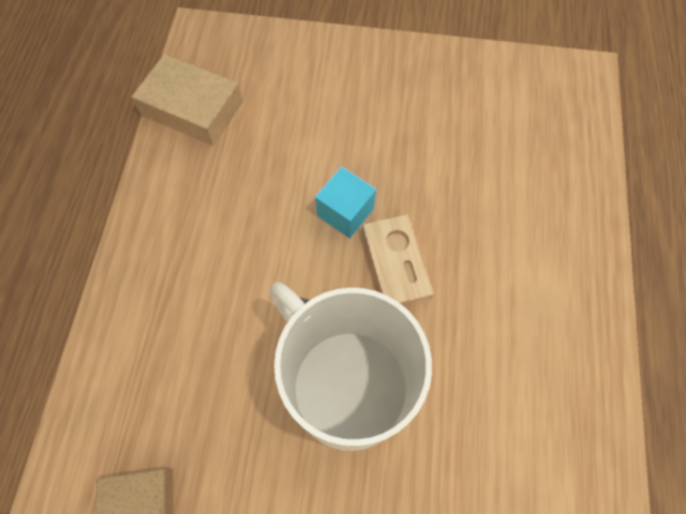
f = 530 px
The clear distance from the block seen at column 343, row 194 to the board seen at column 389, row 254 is 0.4 centimeters.
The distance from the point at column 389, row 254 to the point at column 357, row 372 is 9.7 centimeters.
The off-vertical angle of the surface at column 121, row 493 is 90°.
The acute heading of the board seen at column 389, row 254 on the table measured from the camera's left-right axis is 76°.
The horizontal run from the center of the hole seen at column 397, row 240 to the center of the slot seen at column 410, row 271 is 2.8 centimeters.
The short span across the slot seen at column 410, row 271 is 0.7 centimeters.
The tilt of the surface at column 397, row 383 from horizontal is 0°.
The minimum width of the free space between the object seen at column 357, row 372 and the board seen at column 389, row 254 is 2.2 centimeters.
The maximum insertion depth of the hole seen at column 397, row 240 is 0.8 centimeters.
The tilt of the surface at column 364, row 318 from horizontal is 90°.
